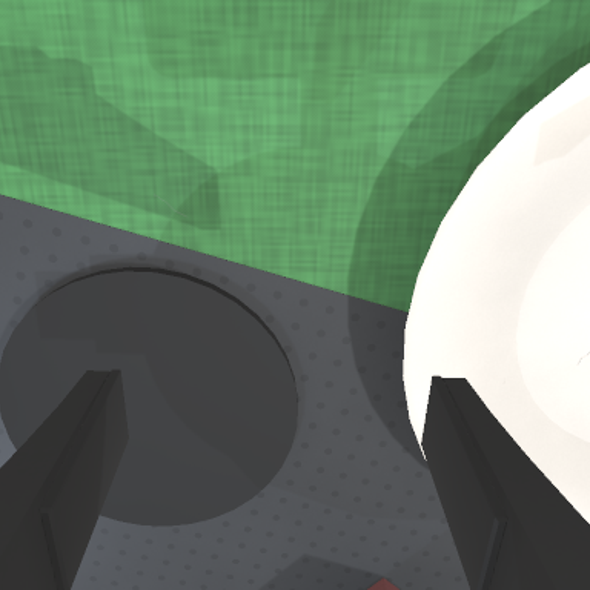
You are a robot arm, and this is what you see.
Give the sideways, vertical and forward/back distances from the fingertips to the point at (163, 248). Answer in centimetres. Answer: Left: 3.5cm; up: 0.7cm; forward: 7.0cm
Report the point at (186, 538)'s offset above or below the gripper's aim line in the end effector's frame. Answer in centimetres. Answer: Down: 11.0cm
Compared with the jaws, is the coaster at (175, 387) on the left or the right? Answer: Left
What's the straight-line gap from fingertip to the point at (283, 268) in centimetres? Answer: 7.0cm
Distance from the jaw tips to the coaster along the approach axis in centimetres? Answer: 6.4cm
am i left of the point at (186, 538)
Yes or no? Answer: No
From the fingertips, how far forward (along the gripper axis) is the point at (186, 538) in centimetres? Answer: 6.5cm
